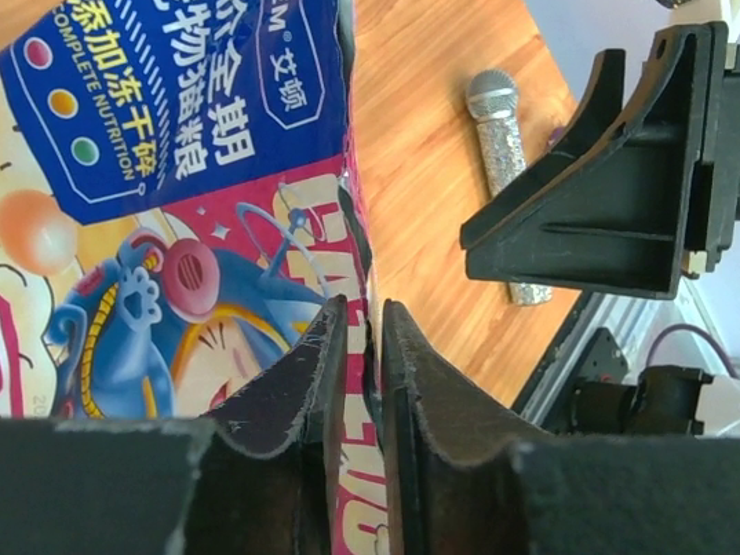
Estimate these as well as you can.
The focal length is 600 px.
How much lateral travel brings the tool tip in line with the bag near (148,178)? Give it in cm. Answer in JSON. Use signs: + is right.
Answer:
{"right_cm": -8.9}
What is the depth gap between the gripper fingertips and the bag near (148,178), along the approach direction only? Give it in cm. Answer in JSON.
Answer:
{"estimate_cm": 9.0}
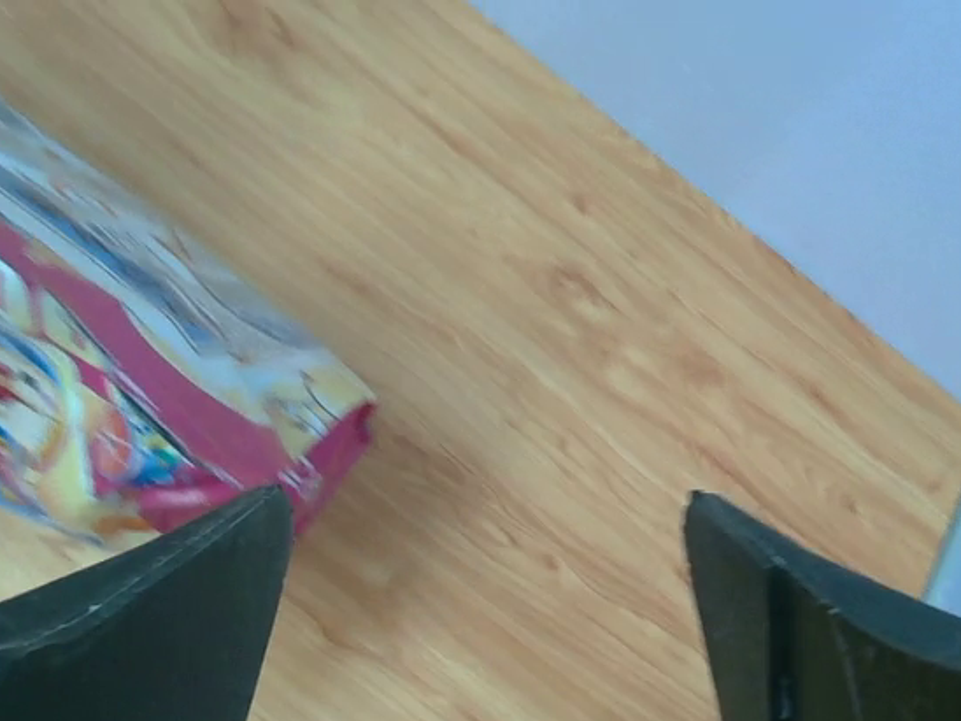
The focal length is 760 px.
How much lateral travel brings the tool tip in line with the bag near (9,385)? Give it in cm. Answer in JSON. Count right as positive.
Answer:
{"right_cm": -16.2}
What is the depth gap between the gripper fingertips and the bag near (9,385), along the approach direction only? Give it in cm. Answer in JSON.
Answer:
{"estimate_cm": 8.3}
